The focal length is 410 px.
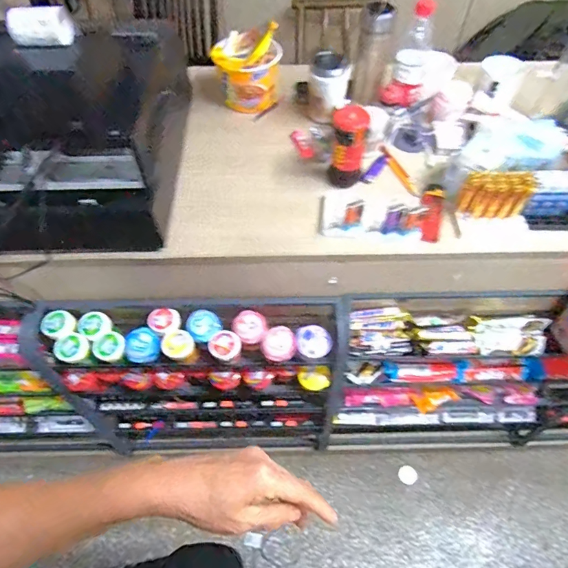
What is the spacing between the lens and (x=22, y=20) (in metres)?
0.491

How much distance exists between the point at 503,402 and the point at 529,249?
533mm

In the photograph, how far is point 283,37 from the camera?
1929 mm

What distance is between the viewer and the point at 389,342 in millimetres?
823

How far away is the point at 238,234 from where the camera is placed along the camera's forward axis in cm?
72.6

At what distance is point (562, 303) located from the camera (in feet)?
2.722

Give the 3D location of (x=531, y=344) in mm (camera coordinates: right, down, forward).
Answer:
(509, 125, 844)

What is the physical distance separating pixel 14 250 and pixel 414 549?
129.5cm

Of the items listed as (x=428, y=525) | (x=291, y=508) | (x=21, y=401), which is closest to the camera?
(x=291, y=508)

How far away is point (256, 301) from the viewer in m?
0.833

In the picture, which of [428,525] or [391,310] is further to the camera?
[428,525]

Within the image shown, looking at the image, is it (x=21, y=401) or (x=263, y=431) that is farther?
(x=263, y=431)

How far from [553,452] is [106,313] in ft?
4.681

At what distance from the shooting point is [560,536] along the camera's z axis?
1242 millimetres

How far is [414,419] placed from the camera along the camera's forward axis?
113.1 cm

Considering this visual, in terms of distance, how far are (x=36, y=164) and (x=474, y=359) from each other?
0.886 metres

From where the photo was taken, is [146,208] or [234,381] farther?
[234,381]

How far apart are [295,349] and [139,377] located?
345 millimetres

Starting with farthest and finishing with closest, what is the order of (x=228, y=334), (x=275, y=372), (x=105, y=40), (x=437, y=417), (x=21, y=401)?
(x=437, y=417), (x=21, y=401), (x=275, y=372), (x=228, y=334), (x=105, y=40)

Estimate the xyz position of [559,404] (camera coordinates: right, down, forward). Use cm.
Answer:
(71.5, 31.3, 106.6)

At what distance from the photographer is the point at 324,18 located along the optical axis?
6.195 feet

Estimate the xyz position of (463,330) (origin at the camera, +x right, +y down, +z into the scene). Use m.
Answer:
(0.364, 0.094, 0.832)

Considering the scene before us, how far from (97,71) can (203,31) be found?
1355 millimetres
